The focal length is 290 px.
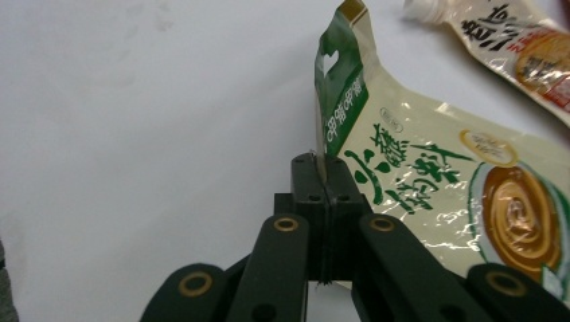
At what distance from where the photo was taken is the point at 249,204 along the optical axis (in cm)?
14.6

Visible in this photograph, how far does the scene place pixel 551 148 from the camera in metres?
0.169

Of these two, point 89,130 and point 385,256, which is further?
point 89,130

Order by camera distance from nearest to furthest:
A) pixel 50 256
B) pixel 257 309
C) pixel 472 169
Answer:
pixel 257 309, pixel 50 256, pixel 472 169

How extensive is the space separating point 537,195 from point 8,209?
260 millimetres

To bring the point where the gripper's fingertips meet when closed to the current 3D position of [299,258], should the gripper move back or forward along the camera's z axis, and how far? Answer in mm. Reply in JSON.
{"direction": "back", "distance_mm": 52}

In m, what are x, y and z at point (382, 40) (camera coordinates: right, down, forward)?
(0.070, -0.087, 0.210)

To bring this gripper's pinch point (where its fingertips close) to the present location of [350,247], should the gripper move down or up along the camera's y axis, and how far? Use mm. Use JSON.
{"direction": "down", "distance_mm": 17}

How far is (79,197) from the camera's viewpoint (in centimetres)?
14.4

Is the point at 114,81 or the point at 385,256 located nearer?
the point at 385,256

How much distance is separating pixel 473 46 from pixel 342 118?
0.396 feet

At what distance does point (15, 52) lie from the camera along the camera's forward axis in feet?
0.622

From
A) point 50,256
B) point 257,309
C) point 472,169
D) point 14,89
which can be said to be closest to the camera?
point 257,309

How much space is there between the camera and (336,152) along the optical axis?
15.4 centimetres

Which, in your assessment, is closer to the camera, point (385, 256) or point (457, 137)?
point (385, 256)

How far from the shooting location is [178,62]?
0.629 feet

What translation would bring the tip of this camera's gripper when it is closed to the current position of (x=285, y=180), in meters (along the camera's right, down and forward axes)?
(-0.009, 0.003, 0.040)

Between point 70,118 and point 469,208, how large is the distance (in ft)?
0.711

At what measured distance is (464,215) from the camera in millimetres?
129

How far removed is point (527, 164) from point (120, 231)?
8.43 inches

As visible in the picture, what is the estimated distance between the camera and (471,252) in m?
0.115

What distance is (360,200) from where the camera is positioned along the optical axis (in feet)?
0.270

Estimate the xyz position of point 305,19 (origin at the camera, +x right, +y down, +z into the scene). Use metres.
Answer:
(0.015, -0.107, 0.218)

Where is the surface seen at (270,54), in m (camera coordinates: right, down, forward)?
(-0.010, -0.073, 0.199)

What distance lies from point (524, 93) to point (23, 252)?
0.933ft

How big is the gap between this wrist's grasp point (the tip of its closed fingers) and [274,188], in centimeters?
4.1

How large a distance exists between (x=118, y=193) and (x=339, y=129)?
0.118m
